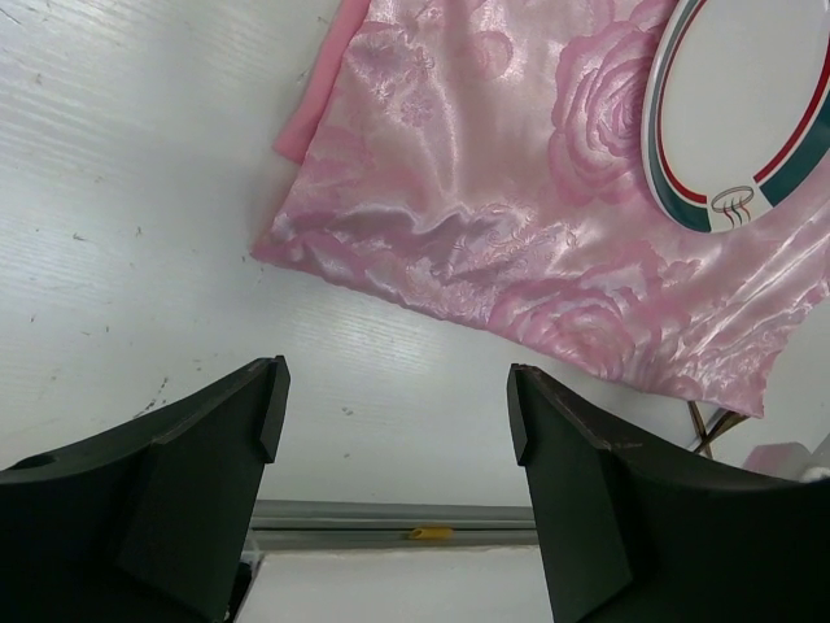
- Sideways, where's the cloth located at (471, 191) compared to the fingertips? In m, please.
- 0.038 m to the right
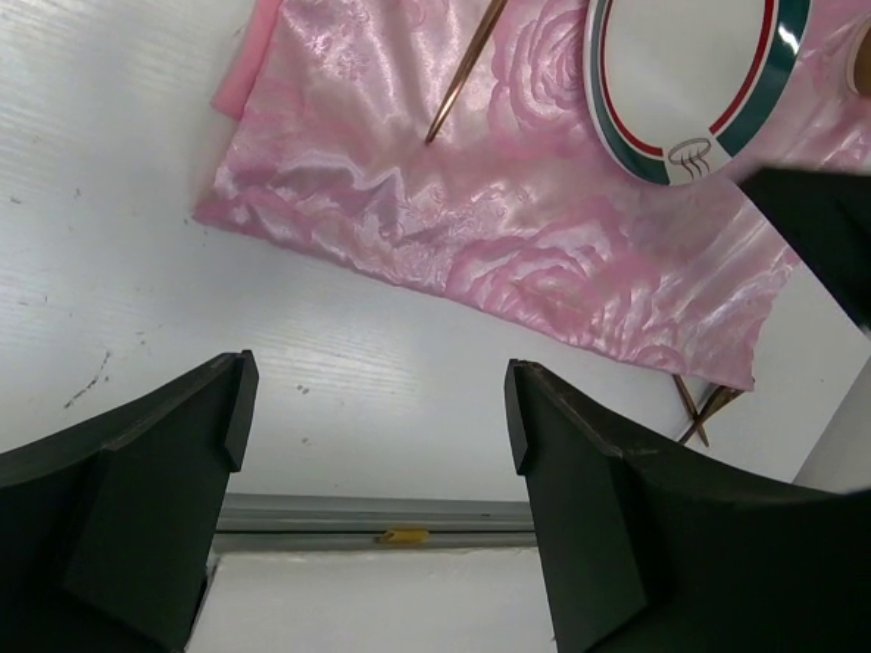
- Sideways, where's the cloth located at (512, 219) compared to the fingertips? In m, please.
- 0.078 m to the right
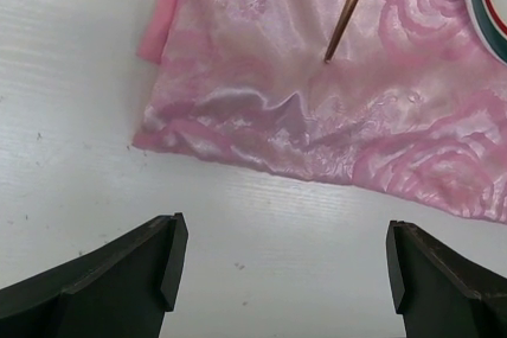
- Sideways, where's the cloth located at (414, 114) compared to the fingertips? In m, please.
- 0.089 m to the right
